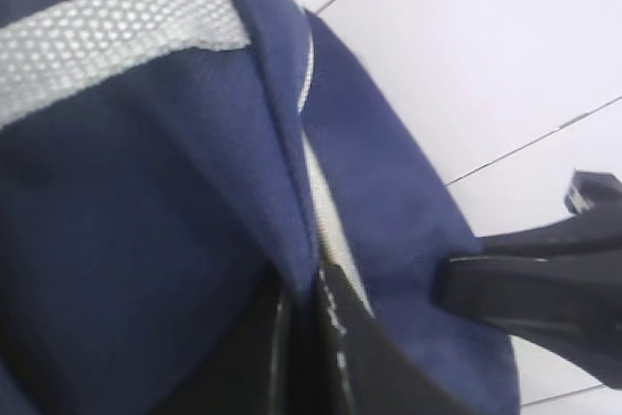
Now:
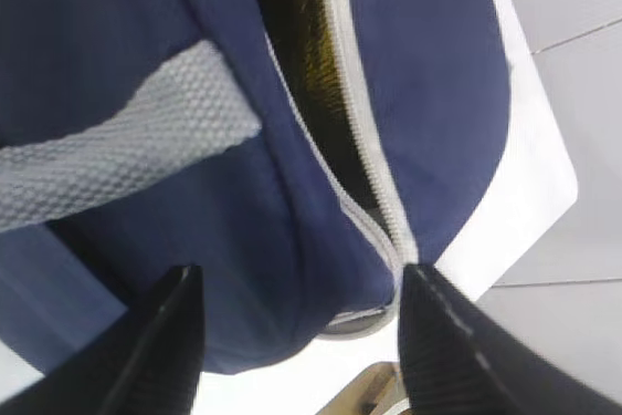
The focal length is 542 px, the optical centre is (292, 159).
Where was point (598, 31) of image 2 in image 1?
[469, 178]
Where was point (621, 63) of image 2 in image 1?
[494, 204]
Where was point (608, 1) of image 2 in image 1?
[472, 153]
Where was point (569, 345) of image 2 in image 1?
out of view
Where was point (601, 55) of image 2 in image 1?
[476, 198]
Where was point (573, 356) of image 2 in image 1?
out of view
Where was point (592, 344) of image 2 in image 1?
out of view
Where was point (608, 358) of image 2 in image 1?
out of view
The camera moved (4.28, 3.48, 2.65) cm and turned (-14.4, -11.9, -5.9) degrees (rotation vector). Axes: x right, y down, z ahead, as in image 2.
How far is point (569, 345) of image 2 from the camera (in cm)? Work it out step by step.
Same point in image 1: out of view, so can't triangulate
Depth by eye ≈ 81.1 cm
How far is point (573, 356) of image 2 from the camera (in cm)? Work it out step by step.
Same point in image 1: out of view, so can't triangulate
Depth by eye ≈ 81.0 cm
